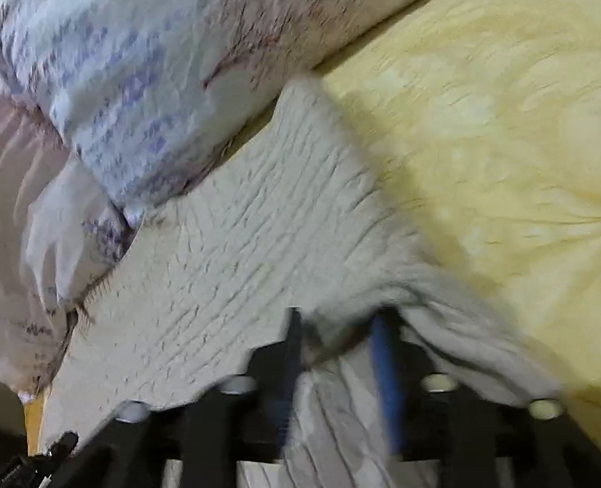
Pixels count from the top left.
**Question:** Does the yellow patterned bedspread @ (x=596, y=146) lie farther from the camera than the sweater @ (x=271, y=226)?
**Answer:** nope

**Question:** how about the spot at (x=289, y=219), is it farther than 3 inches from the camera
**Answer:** yep

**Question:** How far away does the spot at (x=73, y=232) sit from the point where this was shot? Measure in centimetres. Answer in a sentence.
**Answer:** The depth of the spot at (x=73, y=232) is 30.1 centimetres.

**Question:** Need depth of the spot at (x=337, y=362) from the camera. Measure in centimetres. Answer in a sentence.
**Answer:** In camera coordinates, the spot at (x=337, y=362) has a depth of 13.1 centimetres.

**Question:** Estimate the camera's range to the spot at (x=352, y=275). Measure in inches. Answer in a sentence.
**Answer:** The camera sees the spot at (x=352, y=275) at a depth of 4.7 inches.

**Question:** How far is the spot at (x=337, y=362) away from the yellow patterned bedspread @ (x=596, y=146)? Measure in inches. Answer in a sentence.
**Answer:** The spot at (x=337, y=362) and the yellow patterned bedspread @ (x=596, y=146) are 5.3 inches apart.

